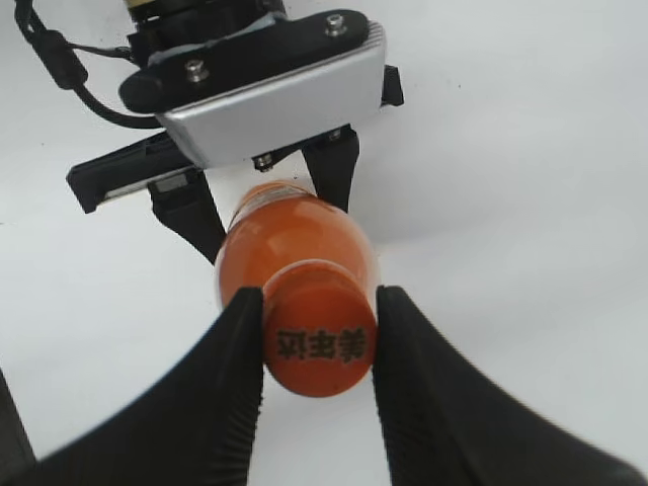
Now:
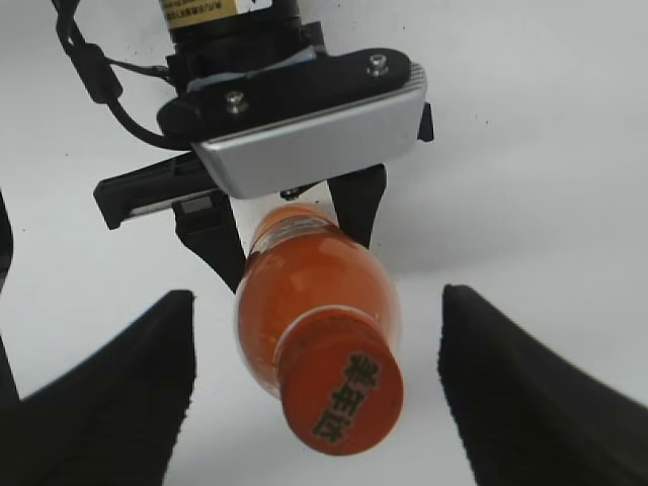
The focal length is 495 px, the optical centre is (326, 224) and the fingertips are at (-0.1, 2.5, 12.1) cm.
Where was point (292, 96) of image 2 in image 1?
[250, 61]
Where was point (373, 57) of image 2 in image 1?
[330, 17]
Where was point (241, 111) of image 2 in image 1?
[202, 79]
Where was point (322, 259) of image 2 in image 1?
[297, 221]
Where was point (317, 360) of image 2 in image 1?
[292, 308]
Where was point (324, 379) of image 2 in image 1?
[300, 324]
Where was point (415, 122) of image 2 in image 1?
[377, 80]
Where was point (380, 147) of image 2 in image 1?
[344, 105]
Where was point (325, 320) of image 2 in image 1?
[301, 273]
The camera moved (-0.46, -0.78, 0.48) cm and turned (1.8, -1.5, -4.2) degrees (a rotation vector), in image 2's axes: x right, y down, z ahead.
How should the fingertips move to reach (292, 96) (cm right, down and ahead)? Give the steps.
In image 1: (250, 61)
Lens distortion: small
Corrected for the turn = (250, 61) rotated by (-1.8, 1.5, 4.2) degrees = (275, 74)
Shift in y = 74 - 96 = -22 px
Pixels from centre = 74 - 224 = -150 px
Depth = (focal length * move down - pixels from centre * move ahead) / shift = (495 * (-0.78) - (-150) * 0.48) / (-22) = (-386.1 - (-72)) / (-22) = -314.1 / (-22) = 14.3 cm
Right of the camera = (x - centre x) * depth / focal length = (292 - 326) * 14.3 / 495 = -1.0 cm
Down from the camera = (y - centre y) * depth / focal length = (96 - 224) * 14.3 / 495 = -3.7 cm
From the fingertips = (right, down, depth) - fingertips = (-1.0, -3.7, 14.3) - (-0.1, 2.5, 12.1) = (-0.9, -6.2, 2.2) cm
Between the fingers? no
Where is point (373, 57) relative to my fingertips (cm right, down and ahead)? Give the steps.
In image 1: (330, 17)
Lens distortion: small, but the point shifts too little to triangulate reliably
Depth ~ 15.5 cm
Right of the camera = (x - centre x) * depth / focal length = (373 - 326) * 15.5 / 495 = 1.5 cm
Down from the camera = (y - centre y) * depth / focal length = (57 - 224) * 15.5 / 495 = -5.2 cm
From the fingertips = (right, down, depth) - fingertips = (1.5, -5.2, 15.5) - (-0.1, 2.5, 12.1) = (1.6, -7.7, 3.4) cm
Between the fingers? no
